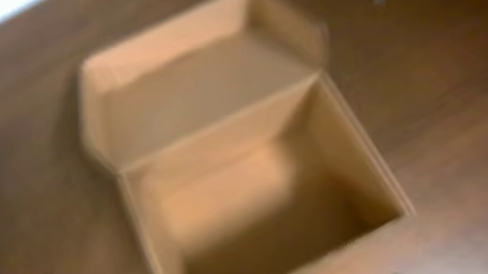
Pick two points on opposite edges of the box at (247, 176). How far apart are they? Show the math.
Actual size: about 28.4 cm
Opposite edges: (170, 18), (293, 270)
Size in pixels = sqrt((293 - 170)^2 + (270 - 18)^2) = 280 px
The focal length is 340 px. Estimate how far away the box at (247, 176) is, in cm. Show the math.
Depth = focal length * actual size / size in pixels = 340 * 28.4 / 280 = 34.5 cm
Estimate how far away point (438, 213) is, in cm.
33.9
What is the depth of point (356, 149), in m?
0.30
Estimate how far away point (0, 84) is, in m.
0.44
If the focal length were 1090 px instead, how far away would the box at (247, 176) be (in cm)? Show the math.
Depth = focal length * actual size / size in pixels = 1090 * 28.4 / 280 = 110.6 cm
